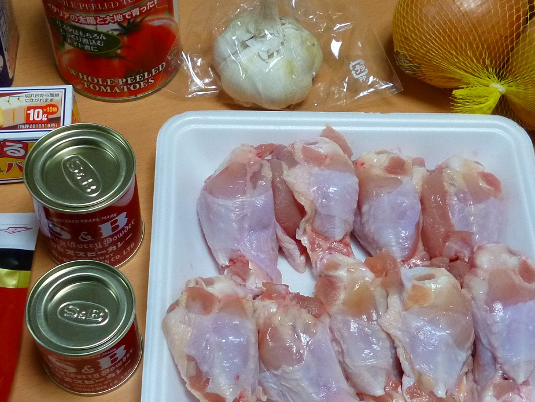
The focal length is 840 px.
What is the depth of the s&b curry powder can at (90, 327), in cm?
39.3
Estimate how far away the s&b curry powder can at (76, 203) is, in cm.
42.3
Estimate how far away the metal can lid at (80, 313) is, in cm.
37.7
